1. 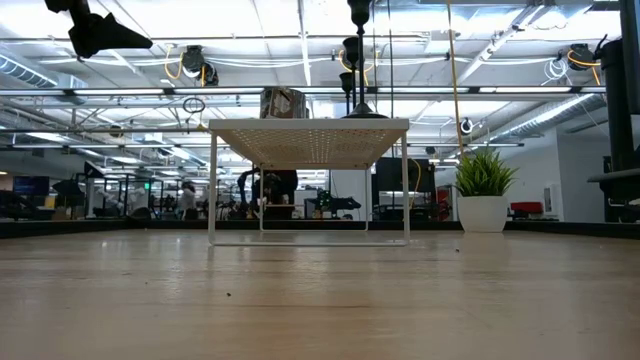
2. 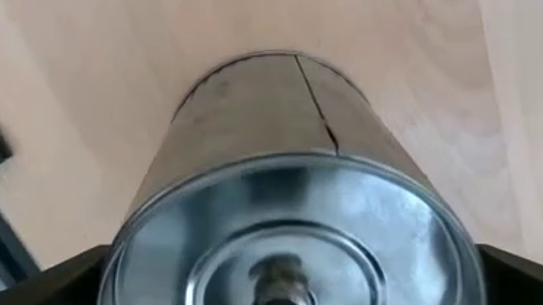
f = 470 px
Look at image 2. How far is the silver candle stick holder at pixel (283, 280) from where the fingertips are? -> 2.2 cm
